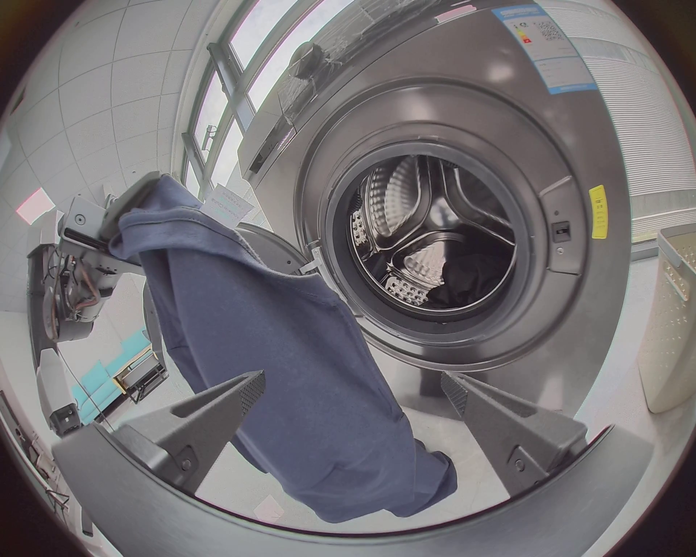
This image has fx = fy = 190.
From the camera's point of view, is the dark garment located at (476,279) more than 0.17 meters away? yes
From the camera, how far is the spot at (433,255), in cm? 52.3 centimeters
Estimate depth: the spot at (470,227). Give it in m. 0.418 meters
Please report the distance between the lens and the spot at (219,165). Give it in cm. 176.5 centimeters
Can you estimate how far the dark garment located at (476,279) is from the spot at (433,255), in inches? 8.2 inches
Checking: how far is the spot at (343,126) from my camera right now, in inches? 8.3 inches
